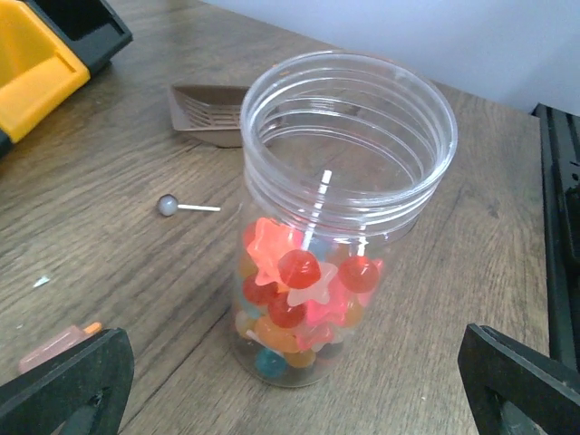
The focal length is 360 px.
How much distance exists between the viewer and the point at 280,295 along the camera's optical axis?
0.132 meters

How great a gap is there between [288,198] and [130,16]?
0.603 m

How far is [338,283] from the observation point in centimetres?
12.6

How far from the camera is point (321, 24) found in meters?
0.655

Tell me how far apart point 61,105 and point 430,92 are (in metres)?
0.343

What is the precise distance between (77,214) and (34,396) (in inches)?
7.85

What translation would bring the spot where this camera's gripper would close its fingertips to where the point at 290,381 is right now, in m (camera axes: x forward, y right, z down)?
(0.073, -0.002, 0.042)

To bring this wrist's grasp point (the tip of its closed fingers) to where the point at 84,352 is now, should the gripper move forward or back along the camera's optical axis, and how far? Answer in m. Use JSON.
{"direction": "back", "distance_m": 0.017}

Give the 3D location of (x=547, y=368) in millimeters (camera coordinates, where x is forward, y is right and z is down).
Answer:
(67, 49, 28)

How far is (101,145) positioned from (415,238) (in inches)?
10.45

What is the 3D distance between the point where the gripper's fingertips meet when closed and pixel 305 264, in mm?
32

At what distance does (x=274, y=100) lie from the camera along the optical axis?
0.388ft

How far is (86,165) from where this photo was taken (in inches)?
10.67

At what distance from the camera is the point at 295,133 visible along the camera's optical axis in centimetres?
13.6

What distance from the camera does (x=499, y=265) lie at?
26.7cm

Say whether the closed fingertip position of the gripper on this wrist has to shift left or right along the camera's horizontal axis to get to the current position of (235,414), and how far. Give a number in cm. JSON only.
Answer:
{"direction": "left", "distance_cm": 2.7}

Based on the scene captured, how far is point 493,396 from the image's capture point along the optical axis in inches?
3.19

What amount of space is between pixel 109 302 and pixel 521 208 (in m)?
0.350

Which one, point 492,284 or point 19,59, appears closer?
point 492,284

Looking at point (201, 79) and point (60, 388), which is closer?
point (60, 388)

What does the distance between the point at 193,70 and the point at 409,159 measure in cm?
38.6

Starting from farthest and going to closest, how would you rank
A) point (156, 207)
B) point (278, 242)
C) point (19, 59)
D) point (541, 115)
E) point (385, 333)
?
point (541, 115) → point (19, 59) → point (156, 207) → point (385, 333) → point (278, 242)

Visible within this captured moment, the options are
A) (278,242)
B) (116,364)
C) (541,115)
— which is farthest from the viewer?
(541,115)

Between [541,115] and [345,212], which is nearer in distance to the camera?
[345,212]

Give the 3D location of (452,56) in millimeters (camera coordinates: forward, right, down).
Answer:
(581, 263, -271)

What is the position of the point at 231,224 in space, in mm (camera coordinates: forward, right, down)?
(251, -44, 3)

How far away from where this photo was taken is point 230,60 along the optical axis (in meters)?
0.482
